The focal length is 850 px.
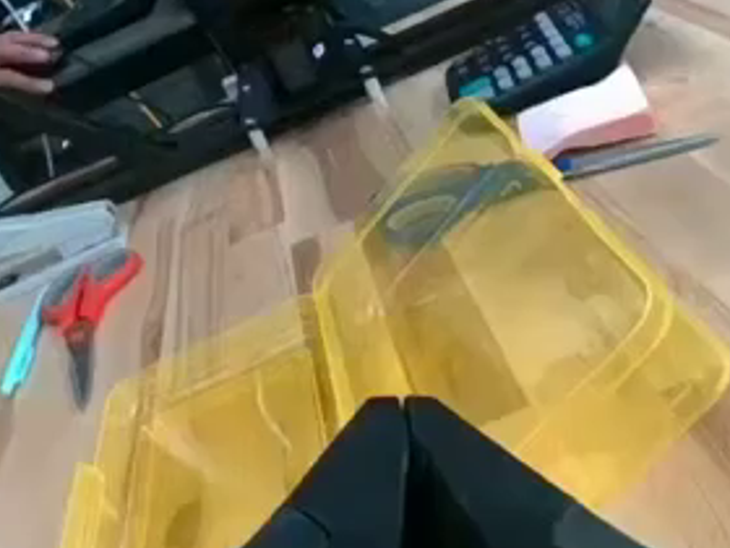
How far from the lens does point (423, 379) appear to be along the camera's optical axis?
37.9cm

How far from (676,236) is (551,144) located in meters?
0.13

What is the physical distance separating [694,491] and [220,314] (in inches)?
11.98

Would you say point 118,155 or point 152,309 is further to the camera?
point 118,155

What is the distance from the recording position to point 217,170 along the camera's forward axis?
28.83 inches

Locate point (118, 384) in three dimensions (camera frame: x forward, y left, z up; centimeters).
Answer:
(48.1, 14.3, -6.4)

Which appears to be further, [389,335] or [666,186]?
[666,186]

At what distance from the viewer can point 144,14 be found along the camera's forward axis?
116.5 centimetres

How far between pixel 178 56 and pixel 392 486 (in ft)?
3.56

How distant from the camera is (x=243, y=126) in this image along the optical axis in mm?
733

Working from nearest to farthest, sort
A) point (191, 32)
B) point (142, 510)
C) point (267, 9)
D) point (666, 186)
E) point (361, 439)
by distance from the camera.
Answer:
point (361, 439) → point (142, 510) → point (666, 186) → point (267, 9) → point (191, 32)

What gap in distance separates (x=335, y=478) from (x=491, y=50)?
0.61 m

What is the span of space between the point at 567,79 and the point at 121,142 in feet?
1.27

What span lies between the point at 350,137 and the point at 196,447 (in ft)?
1.12

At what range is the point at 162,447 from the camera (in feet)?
1.35

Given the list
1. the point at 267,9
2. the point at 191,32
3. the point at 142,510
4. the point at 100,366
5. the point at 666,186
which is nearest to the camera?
the point at 142,510

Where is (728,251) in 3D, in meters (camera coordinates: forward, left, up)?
(0.379, -0.160, 0.010)

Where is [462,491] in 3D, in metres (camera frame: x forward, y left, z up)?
(0.076, -0.009, -0.020)

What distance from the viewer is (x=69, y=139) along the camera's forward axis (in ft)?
2.38

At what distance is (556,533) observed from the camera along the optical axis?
68mm

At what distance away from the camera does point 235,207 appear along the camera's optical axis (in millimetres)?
646

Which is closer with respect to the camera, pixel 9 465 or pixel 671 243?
pixel 671 243

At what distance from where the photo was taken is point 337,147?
67.1 centimetres
